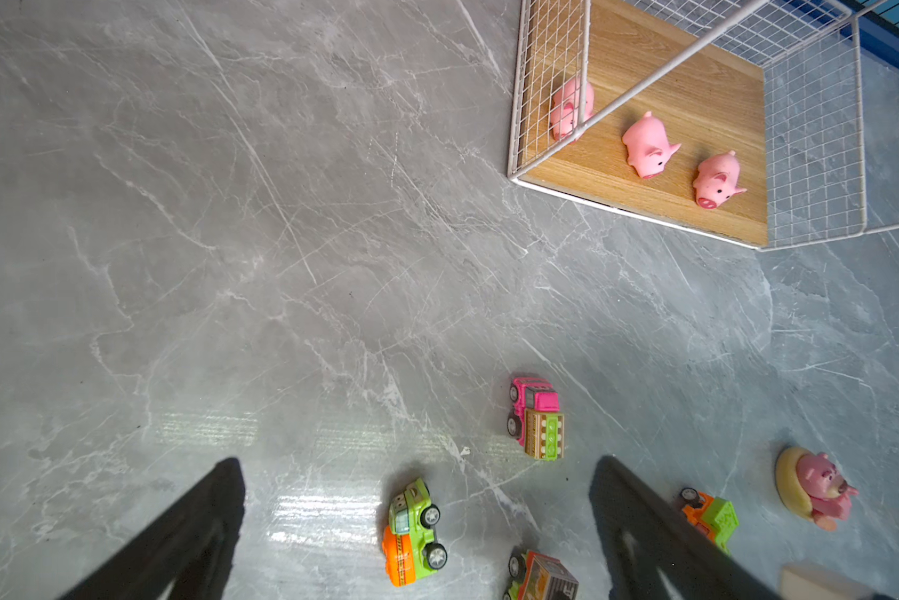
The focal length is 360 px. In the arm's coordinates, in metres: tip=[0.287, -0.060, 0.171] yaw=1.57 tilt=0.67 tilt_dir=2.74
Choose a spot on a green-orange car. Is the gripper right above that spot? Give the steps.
Green-orange car: at (414, 552)
Going straight down, the gripper lands at: (347, 387)
Gap right in the image ≈ 0.040 m
Gap up in the image ≈ -0.092 m
Image right, in the arm's axes = (cos(yaw), sin(yaw)) = (cos(1.57), sin(1.57)) = (0.001, 1.000)
Image up, in the arm's axes = (-sin(yaw), cos(yaw)) = (-1.000, 0.001)
Move = gap right × image right + gap up × image up = 0.040 × (0.001, 1.000) + (-0.092) × (-1.000, 0.001) = (0.092, 0.040) m
Target = tip + move = (0.287, -0.060) + (0.092, 0.040) = (0.379, -0.020) m
Length of the move = √(0.092² + 0.040²) = 0.100 m
Lined up (within 0.02 m)? 0.100 ≥ 0.02, so no
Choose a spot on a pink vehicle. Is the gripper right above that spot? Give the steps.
Pink vehicle: at (531, 392)
Going straight down, the gripper lands at: (347, 387)
Gap right in the image ≈ 0.128 m
Gap up in the image ≈ -0.007 m
Image right, in the arm's axes = (cos(yaw), sin(yaw)) = (cos(1.57), sin(1.57)) = (0.001, 1.000)
Image up, in the arm's axes = (-sin(yaw), cos(yaw)) = (-1.000, 0.001)
Move = gap right × image right + gap up × image up = 0.128 × (0.001, 1.000) + (-0.007) × (-1.000, 0.001) = (0.007, 0.128) m
Target = tip + move = (0.287, -0.060) + (0.007, 0.128) = (0.294, 0.068) m
Length of the move = √(0.007² + 0.128²) = 0.128 m
Lined up (within 0.02 m)? 0.128 ≥ 0.02, so no
